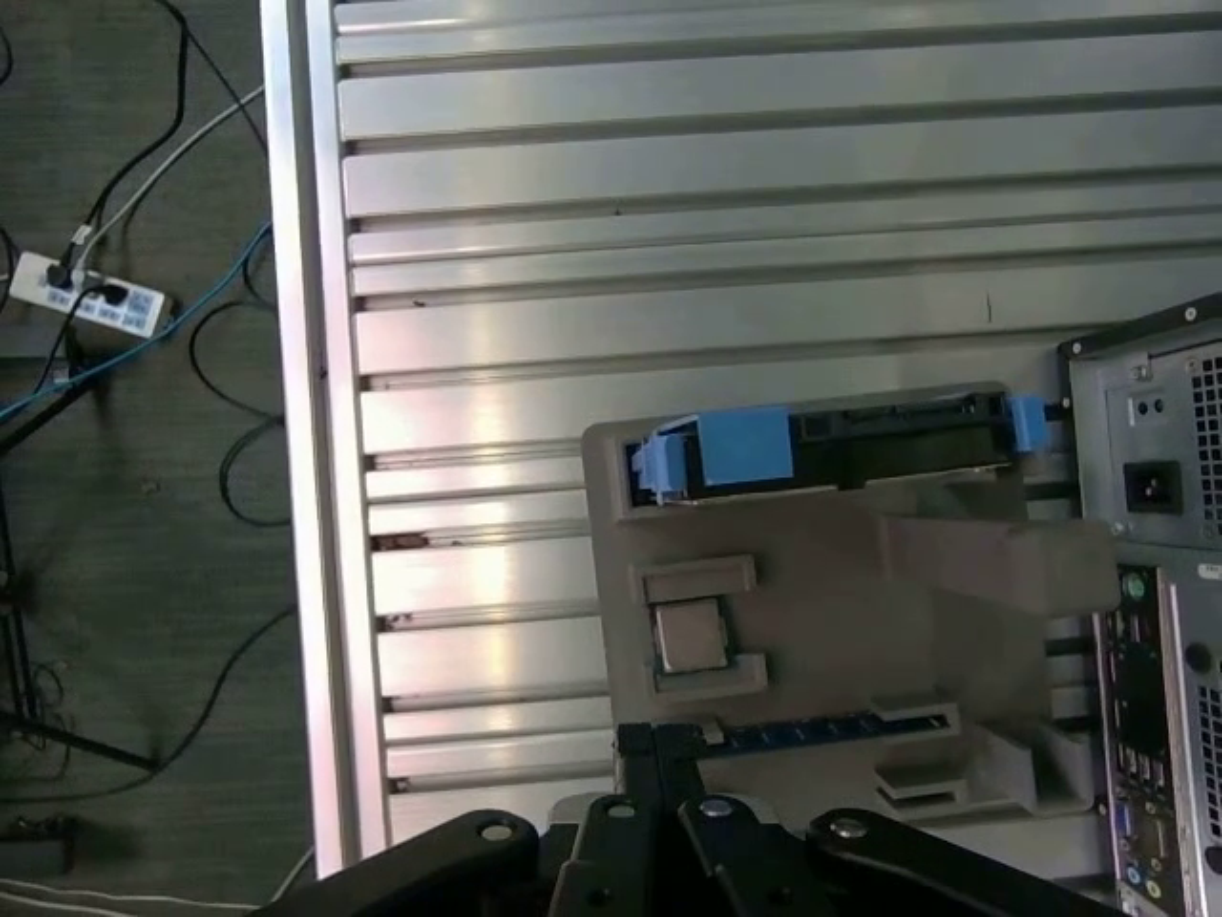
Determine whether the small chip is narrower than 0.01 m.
No.
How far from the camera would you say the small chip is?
It's 0.359 m away.
